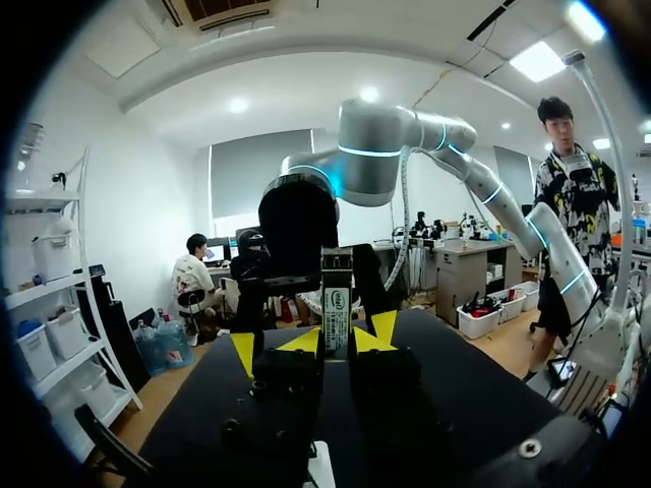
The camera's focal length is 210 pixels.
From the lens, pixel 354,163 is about 0.3 metres away.
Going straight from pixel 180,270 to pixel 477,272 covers 2.9 metres.
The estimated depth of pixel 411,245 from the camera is 2.5 metres.
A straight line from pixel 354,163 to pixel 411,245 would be 2.4 metres long.
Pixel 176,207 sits 2.4 metres from the camera.
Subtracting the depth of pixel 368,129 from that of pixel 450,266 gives 1.5 metres.
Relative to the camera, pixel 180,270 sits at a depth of 1.7 metres.
